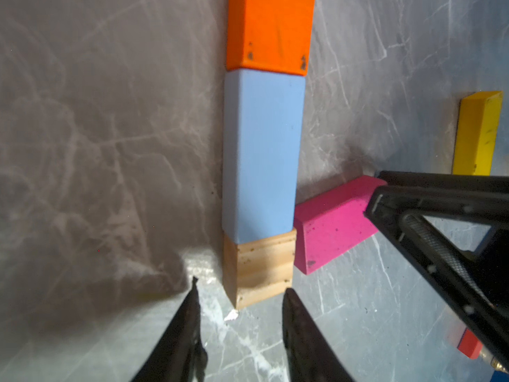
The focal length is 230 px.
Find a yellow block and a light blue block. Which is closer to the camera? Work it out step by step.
Yellow block: at (477, 134), depth ≈ 17.5 cm
Light blue block: at (264, 151), depth ≈ 8.7 cm
Compare the depths: 8.7 < 17.5
Answer: light blue block
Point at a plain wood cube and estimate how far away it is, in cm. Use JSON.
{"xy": [260, 268], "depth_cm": 9.9}
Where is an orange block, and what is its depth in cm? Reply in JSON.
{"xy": [271, 17], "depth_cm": 7.8}
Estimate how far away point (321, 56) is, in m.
0.109
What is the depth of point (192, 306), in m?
0.082
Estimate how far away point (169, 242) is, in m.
0.094
